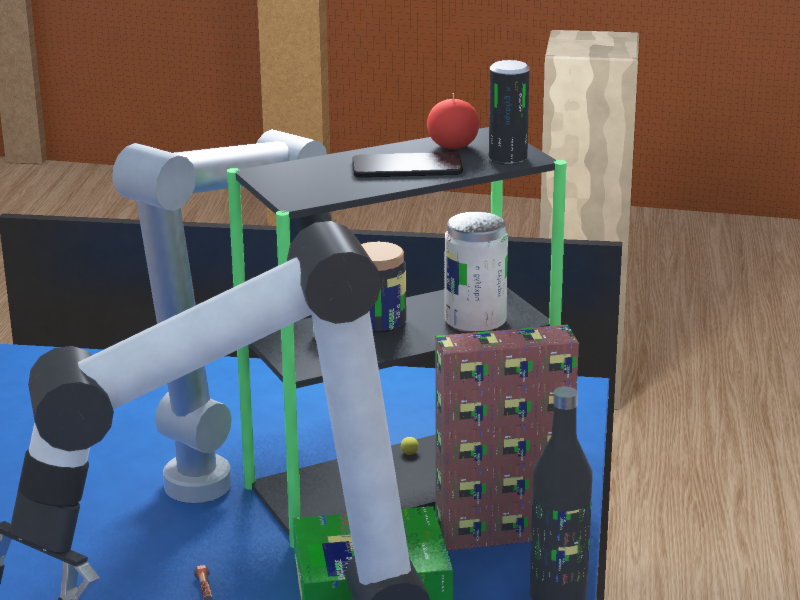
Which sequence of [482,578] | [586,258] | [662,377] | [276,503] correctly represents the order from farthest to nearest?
[662,377], [586,258], [276,503], [482,578]

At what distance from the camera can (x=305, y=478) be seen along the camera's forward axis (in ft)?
8.106

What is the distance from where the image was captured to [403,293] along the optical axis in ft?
7.719

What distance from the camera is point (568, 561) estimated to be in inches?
84.70

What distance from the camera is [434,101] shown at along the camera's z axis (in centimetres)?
521.4

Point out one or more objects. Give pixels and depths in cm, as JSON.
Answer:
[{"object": "can", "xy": [509, 112], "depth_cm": 223.8}, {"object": "phone", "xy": [407, 164], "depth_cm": 225.5}]

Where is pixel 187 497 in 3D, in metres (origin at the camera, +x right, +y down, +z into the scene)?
(-0.308, 0.286, 2.421)

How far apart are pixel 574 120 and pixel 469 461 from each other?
160.4 centimetres

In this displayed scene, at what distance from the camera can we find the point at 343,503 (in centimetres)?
240.6

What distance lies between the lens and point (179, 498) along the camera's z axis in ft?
7.960

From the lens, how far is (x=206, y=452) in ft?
7.875

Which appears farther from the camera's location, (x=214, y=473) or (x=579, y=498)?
(x=214, y=473)

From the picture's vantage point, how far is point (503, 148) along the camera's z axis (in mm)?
2260

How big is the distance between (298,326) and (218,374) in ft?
1.503

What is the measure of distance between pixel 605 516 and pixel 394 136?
95.29 inches

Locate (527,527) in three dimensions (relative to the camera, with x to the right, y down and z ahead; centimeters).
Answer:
(17.7, 31.5, 231.8)

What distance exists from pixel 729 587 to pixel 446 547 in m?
1.196

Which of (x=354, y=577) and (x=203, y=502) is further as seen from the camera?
(x=203, y=502)
